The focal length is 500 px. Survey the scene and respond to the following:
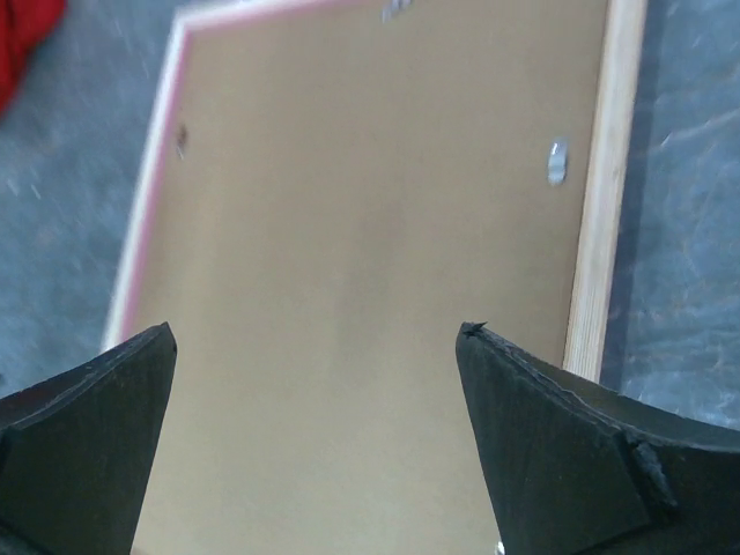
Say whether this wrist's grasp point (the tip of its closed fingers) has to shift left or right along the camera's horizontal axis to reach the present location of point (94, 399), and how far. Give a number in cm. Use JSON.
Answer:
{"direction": "left", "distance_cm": 3.6}

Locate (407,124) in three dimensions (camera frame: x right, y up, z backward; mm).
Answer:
(22, 95, -313)

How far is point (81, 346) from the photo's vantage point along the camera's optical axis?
1.342ft

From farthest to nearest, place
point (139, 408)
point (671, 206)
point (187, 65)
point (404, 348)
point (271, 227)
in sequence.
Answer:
point (187, 65)
point (271, 227)
point (404, 348)
point (671, 206)
point (139, 408)

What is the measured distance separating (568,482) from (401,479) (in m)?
0.204

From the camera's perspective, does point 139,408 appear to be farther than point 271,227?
No

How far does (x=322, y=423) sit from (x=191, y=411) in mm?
108

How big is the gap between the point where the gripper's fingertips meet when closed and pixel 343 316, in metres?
0.160

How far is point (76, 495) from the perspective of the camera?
0.276 feet

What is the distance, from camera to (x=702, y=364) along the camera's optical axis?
0.232m

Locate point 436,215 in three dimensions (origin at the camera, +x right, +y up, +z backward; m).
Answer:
(0.038, 0.036, -0.295)

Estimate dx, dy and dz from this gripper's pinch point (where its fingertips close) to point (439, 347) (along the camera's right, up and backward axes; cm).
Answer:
(5.5, -2.1, -13.2)

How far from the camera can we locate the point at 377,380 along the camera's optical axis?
29.2 cm

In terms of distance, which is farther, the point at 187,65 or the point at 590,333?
the point at 187,65

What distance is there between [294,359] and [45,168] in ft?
1.198

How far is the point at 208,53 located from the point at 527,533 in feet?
1.365

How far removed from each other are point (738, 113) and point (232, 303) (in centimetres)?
29.8

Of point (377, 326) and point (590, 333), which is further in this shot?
point (377, 326)

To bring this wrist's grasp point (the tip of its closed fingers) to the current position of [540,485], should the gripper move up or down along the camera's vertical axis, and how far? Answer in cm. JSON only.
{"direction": "down", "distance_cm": 2.2}

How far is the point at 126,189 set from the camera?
41.9 centimetres

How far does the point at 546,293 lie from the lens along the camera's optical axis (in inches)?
10.36

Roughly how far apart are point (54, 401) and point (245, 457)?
25.9 centimetres

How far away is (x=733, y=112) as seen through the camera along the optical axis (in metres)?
0.245

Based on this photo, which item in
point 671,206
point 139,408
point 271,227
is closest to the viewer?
point 139,408

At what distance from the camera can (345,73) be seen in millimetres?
340

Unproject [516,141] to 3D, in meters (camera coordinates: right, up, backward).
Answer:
(0.079, 0.074, -0.283)

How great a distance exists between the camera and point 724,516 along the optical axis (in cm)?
5.8
